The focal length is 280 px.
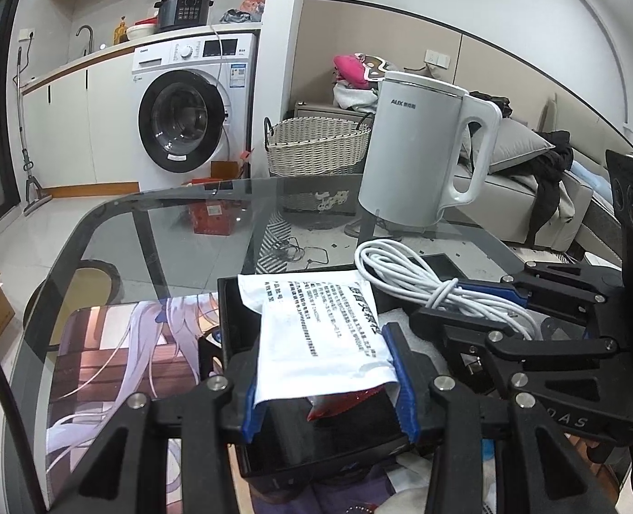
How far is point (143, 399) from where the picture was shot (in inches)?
2.58

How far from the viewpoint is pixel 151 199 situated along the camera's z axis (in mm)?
434

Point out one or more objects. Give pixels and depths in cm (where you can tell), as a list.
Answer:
- white packet (321,332): 10.5 cm
- bench (174,236)

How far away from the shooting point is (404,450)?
0.454 feet

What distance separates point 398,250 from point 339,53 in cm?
171.1

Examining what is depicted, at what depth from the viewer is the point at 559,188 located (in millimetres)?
1112

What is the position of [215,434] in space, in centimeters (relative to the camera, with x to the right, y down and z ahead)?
(-2.6, 4.5, 5.8)

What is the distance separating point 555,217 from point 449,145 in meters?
1.407

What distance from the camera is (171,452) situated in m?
0.134

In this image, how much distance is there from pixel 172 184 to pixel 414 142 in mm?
1257

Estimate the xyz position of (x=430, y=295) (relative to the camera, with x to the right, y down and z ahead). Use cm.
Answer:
(6.1, 2.1, 14.1)

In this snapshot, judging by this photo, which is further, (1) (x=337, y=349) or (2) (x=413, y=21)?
(2) (x=413, y=21)

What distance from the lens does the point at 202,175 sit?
4.003 ft

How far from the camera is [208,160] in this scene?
118.1 cm

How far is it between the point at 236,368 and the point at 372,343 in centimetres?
5.0

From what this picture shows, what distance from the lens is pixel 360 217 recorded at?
429 millimetres

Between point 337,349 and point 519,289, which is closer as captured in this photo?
point 337,349
